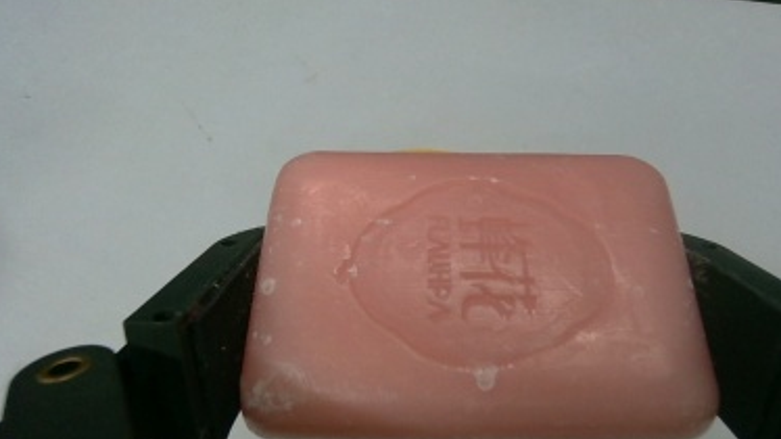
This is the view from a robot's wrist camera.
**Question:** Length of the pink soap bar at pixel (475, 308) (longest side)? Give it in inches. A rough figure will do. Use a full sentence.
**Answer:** The true length of the pink soap bar at pixel (475, 308), not its pixel size, is 3 inches.

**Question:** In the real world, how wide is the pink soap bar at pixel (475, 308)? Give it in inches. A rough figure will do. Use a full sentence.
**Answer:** Edge to edge, the pink soap bar at pixel (475, 308) spans 2 inches.

